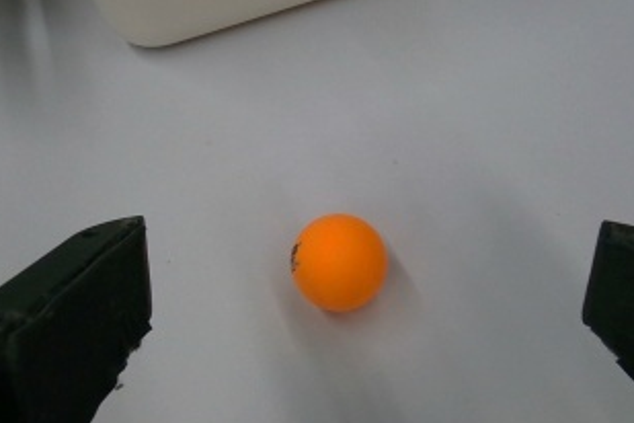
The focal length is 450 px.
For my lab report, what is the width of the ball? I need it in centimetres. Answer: 3.7 cm
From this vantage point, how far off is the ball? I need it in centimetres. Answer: 16.6 cm
